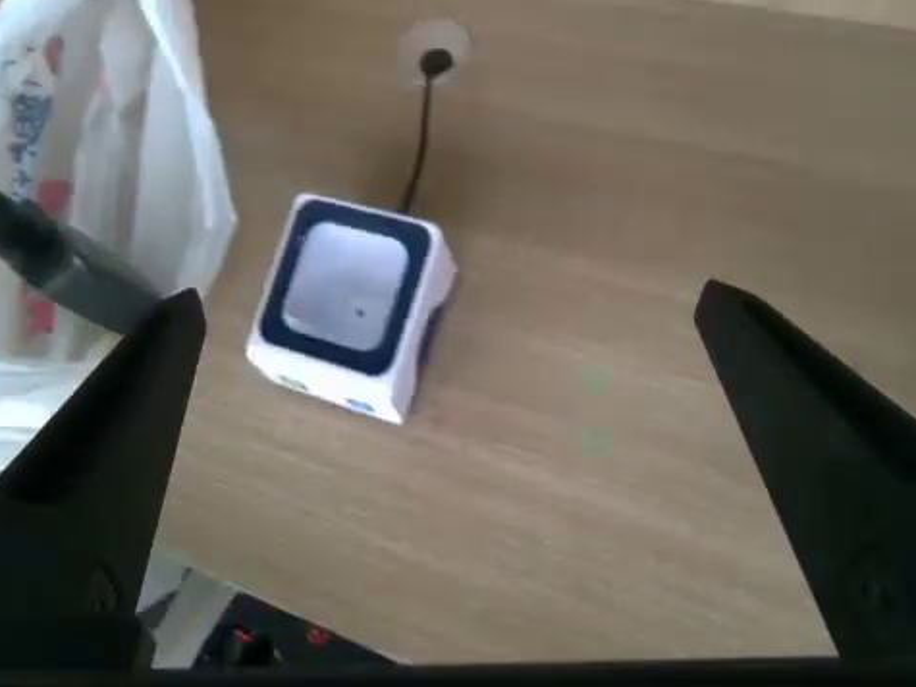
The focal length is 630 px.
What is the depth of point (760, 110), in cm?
42.2
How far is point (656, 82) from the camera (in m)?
0.442
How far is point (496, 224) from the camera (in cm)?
42.5
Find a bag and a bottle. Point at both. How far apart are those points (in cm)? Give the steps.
Bag: pixel (64, 122), depth ≈ 46.1 cm
Bottle: pixel (64, 265), depth ≈ 35.3 cm
Offset in the image plane ≈ 13.2 cm
Depth offset = 46.1 - 35.3 = 10.8 cm
Distance = sqrt(offset in the image plane^2 + depth offset^2) = sqrt(13.2^2 + 10.8^2) = 17.1 cm
